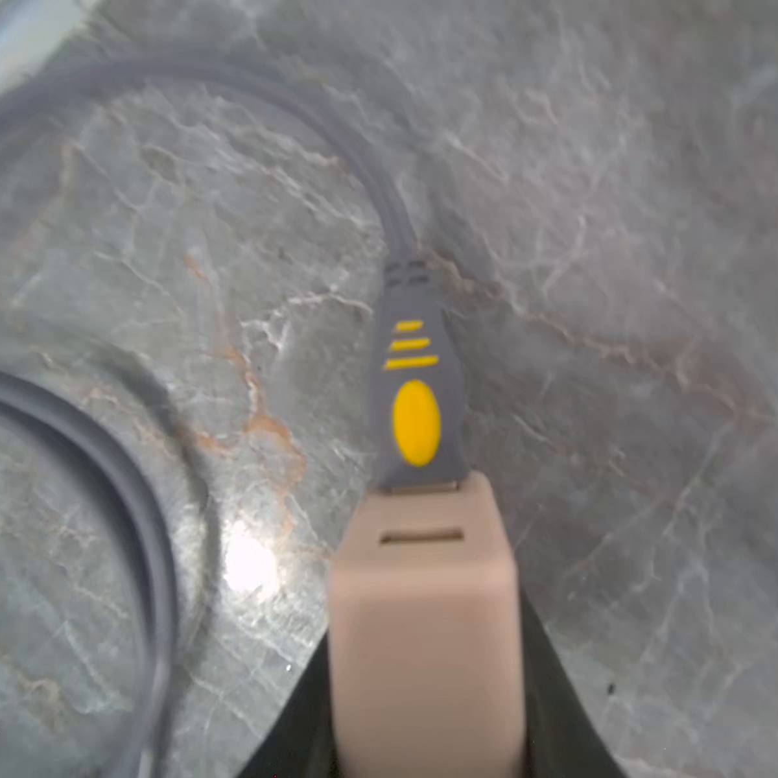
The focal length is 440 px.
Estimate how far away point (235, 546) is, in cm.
9.7
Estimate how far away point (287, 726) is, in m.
0.062
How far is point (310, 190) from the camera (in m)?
0.089
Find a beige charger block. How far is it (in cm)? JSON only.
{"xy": [424, 638], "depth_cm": 5.5}
